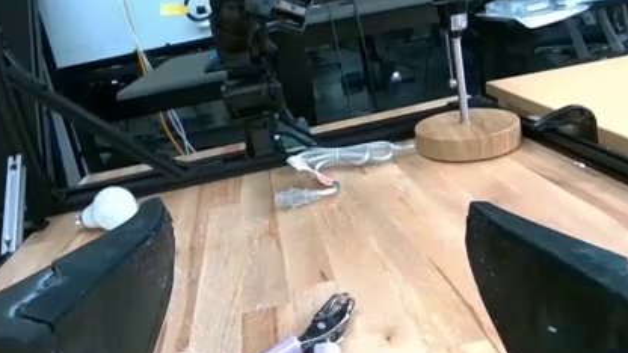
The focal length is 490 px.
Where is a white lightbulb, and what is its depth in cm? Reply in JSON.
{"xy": [112, 207], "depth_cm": 64.3}
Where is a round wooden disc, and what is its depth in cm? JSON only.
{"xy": [452, 142], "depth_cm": 64.6}
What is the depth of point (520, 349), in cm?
8.6
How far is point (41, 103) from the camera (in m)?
0.719
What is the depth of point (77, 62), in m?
3.018
